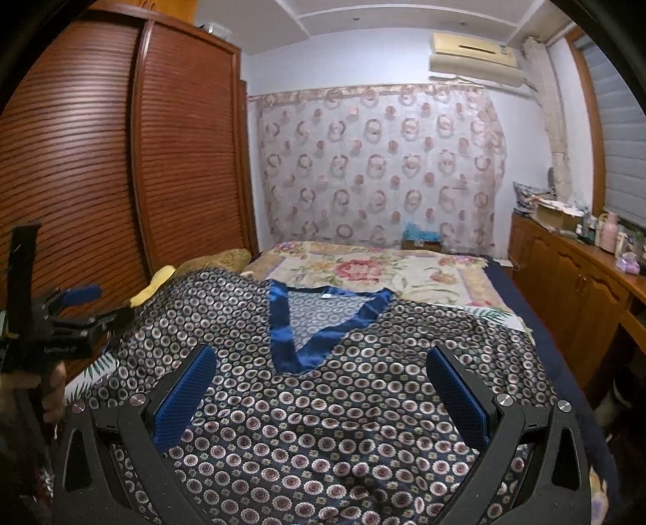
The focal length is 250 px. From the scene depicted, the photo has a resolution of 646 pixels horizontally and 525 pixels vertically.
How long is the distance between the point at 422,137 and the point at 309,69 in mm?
1237

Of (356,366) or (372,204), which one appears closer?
(356,366)

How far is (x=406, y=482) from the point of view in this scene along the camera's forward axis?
0.138 meters

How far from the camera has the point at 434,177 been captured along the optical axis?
6.031ft

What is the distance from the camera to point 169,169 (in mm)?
846

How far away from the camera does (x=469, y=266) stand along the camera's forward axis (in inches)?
48.70

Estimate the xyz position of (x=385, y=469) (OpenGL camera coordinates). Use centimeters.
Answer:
(5.1, -15.5, -15.2)

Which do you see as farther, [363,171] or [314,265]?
[363,171]

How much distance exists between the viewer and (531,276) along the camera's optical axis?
54.98 inches

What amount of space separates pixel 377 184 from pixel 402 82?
993mm

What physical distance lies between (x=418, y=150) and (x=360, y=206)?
0.719 metres

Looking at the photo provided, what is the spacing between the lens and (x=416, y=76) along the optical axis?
59.68 inches

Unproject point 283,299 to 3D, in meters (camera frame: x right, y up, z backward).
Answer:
(-0.071, -0.043, -0.457)

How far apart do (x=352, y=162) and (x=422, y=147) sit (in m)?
0.624

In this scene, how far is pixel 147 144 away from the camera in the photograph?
2.298 ft

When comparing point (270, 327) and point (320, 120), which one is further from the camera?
point (320, 120)

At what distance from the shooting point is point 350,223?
7.245ft

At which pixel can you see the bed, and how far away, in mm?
[404,275], 1196 mm
